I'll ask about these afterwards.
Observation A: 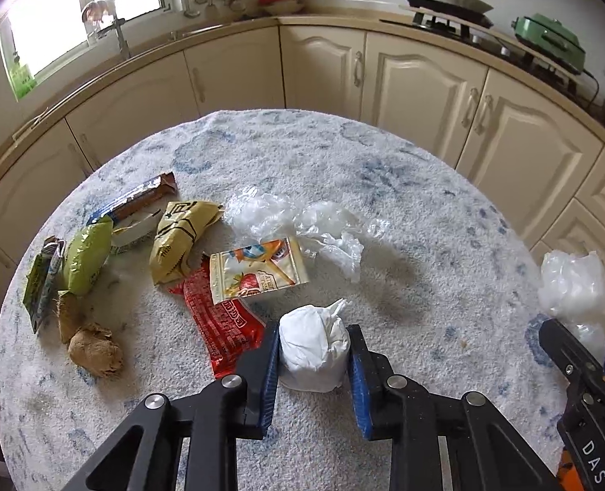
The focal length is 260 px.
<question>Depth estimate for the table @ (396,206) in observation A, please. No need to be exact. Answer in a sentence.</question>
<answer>The camera is 7 in from the table @ (396,206) in observation A.</answer>
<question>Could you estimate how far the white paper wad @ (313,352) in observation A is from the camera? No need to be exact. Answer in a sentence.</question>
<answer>The camera is 4 in from the white paper wad @ (313,352) in observation A.</answer>
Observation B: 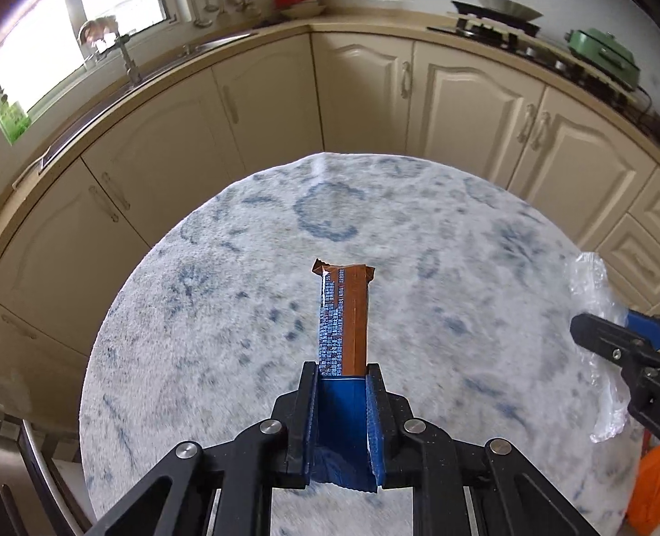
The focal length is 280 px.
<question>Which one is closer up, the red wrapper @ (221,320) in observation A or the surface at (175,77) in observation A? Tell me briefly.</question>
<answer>Should be the red wrapper @ (221,320) in observation A.</answer>
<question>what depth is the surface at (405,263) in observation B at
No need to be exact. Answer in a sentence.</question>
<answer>That's 8 in.</answer>
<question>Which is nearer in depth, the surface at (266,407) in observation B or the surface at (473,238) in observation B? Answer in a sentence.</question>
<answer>It's the surface at (266,407) in observation B.</answer>
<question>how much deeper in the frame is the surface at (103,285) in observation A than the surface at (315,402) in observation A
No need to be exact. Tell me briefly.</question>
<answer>Roughly 2 in.</answer>
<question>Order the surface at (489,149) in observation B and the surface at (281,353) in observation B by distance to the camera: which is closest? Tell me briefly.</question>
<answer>Going with the surface at (281,353) in observation B.</answer>
